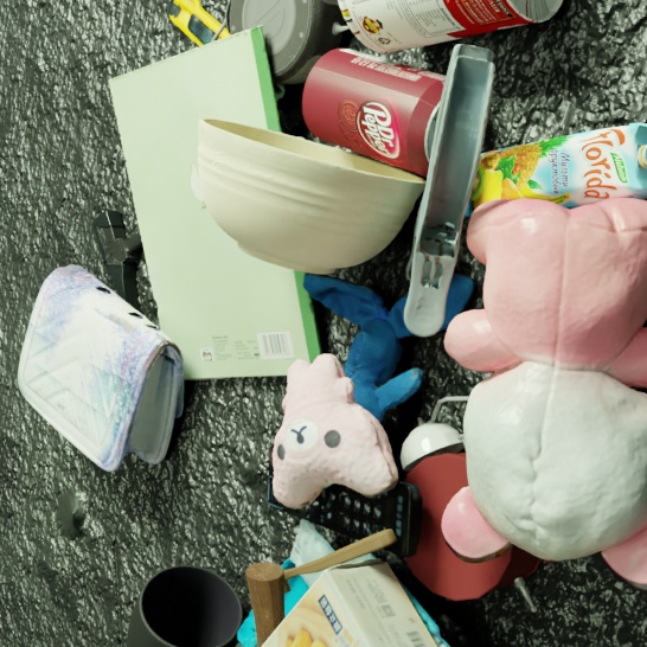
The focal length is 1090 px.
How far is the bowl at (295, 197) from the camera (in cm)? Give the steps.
Opposite edges: (193, 168), (400, 230)
True size ≈ 14.1 cm
Apparent size = √((400 − 193)² + (230 − 168)²) = 216 px
Distance from the camera = focal length × true size ÷ apparent size = 1090 × 14.1 ÷ 216 = 71.2 cm
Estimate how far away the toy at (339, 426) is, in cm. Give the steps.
Opposite edges: (299, 359), (299, 510)
True size ≈ 9.5 cm
Apparent size = 510 − 359 = 151 px
Distance from the camera = focal length × true size ÷ apparent size = 1090 × 9.5 ÷ 151 = 68.6 cm
